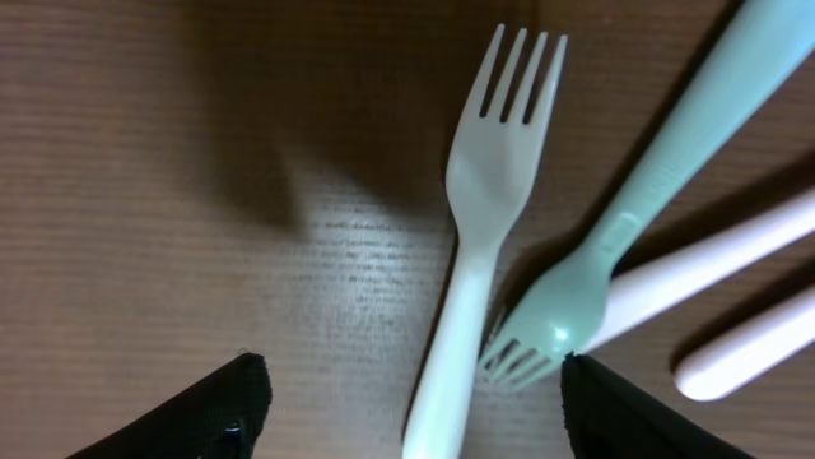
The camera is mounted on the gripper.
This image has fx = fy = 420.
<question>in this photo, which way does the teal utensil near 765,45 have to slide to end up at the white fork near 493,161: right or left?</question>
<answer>Left.</answer>
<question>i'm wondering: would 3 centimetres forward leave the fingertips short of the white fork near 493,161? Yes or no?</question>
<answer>Yes.</answer>
